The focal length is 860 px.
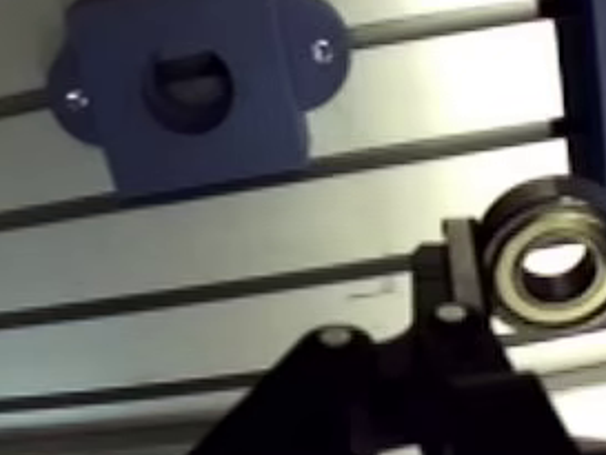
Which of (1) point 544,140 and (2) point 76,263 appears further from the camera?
(2) point 76,263

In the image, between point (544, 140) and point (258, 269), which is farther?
point (258, 269)

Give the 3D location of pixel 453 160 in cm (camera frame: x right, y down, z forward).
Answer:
(6.0, -2.6, 33.4)

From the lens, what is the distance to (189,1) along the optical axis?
0.930 ft

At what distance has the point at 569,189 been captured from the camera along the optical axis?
172 millimetres

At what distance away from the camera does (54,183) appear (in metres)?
0.35

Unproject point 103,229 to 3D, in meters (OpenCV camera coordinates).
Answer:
(-0.085, 0.002, 0.358)

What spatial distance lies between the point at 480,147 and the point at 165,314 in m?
0.16

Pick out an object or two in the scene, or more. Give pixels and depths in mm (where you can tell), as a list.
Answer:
- housing [187, 85]: 313 mm
- shiny steel ring bearing [558, 247]

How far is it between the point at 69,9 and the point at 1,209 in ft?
0.37

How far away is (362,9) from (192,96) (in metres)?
0.07

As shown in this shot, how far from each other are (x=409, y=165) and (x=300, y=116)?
0.06m

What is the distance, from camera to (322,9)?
0.981 ft

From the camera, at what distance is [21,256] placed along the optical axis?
0.37 meters

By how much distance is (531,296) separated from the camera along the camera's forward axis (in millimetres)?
174

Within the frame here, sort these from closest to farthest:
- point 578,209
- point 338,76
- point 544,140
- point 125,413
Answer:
point 578,209 → point 338,76 → point 544,140 → point 125,413

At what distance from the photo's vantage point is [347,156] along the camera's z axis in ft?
1.12

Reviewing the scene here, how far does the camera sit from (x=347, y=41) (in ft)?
0.99
